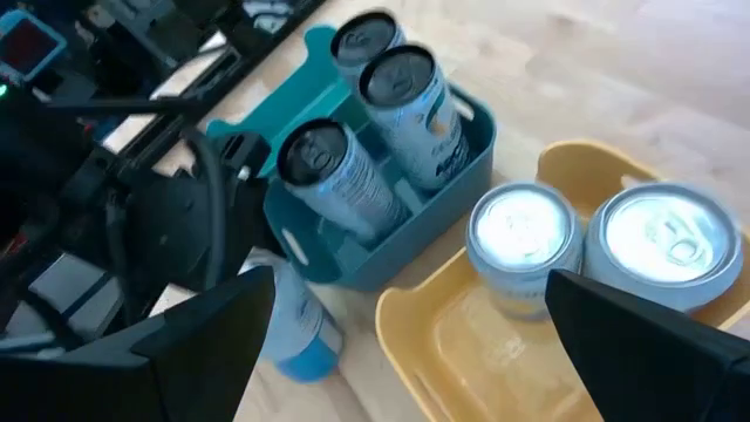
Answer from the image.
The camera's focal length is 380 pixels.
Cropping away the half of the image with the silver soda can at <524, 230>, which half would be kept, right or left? left
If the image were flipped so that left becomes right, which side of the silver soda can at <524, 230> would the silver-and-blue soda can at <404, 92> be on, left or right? right
